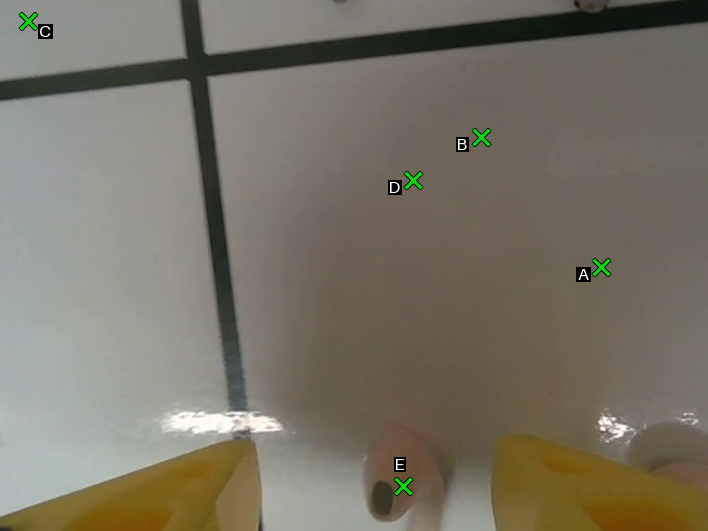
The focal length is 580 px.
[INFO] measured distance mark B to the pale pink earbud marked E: 63 mm.
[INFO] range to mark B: 99 mm.
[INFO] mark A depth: 100 mm.
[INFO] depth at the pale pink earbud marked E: 105 mm.
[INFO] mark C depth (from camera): 109 mm.
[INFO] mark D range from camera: 103 mm.
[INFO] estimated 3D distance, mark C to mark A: 115 mm.
